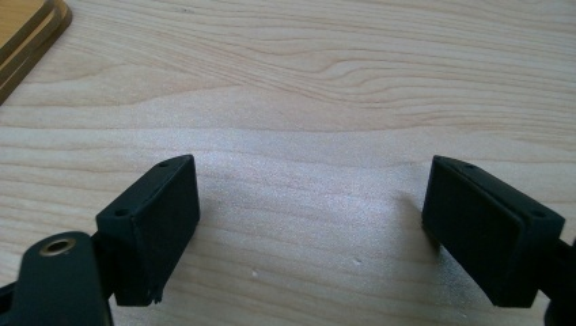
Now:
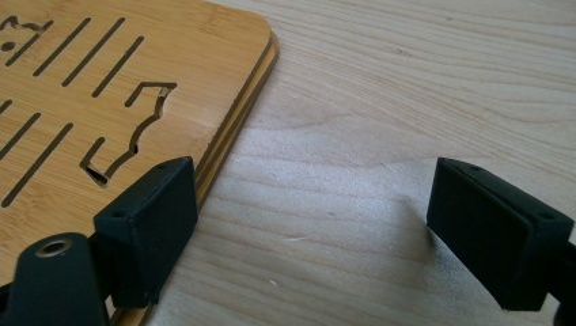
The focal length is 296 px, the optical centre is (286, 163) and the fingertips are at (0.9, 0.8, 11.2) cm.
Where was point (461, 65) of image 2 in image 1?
[235, 17]
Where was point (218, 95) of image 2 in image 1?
out of view
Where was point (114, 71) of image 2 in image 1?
out of view
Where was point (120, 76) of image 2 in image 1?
out of view
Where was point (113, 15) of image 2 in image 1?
out of view
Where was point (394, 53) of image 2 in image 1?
[178, 12]
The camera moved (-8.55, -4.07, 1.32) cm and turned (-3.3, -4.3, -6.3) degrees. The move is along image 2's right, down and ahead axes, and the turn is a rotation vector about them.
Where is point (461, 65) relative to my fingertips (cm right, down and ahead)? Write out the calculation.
In image 1: (235, 17)
Lens distortion: small
Without the rotation = (235, 17) rotated by (3.3, 4.3, 6.3) degrees = (274, -7)
Parallax in x = 274 − 461 = -187 px
Pixels from centre = 274 − 286 = -12 px
Depth = (focal length × move right − pixels from centre × move ahead) ÷ parallax = (296 × (-8.55) − (-12) × 1.32) ÷ (-187) = (-2530.8 − (-15.84)) ÷ (-187) = -2514.96 ÷ (-187) = 13.4 cm
Right of the camera = (x − centre x) × depth ÷ focal length = (461 − 286) × 13.4 ÷ 296 = 7.9 cm
Down from the camera = (y − centre y) × depth ÷ focal length = (65 − 163) × 13.4 ÷ 296 = -4.4 cm
From the fingertips = (right, down, depth) − fingertips = (7.9, -4.4, 13.4) − (0.9, 0.8, 11.2) = (7.0, -5.2, 2.2) cm
Between the fingers? no
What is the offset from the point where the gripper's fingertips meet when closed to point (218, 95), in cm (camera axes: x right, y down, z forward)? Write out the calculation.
In image 1: out of view, so can't triangulate
Depth by eye ≈ 12.0 cm
Right of the camera = (x − centre x) × depth ÷ focal length = (218 − 286) × 12.0 ÷ 296 = -2.8 cm
Down from the camera = (y − centre y) × depth ÷ focal length = (95 − 163) × 12.0 ÷ 296 = -2.8 cm
From the fingertips = (right, down, depth) − fingertips = (-2.8, -2.8, 12.0) − (0.9, 0.8, 11.2) = (-3.7, -3.6, 0.8) cm
Between the fingers? no
